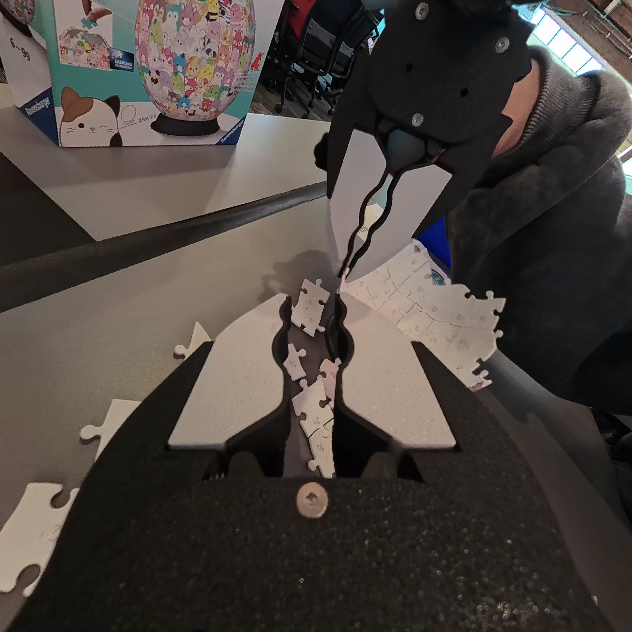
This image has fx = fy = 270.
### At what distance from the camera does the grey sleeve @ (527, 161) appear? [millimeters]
201 mm

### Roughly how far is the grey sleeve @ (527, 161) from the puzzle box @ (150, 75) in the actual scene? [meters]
0.296 m

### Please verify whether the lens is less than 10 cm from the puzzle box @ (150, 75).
no

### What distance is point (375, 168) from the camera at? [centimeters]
15.9 cm

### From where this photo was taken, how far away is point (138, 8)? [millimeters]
171 mm

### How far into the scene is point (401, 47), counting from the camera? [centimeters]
13.2 cm

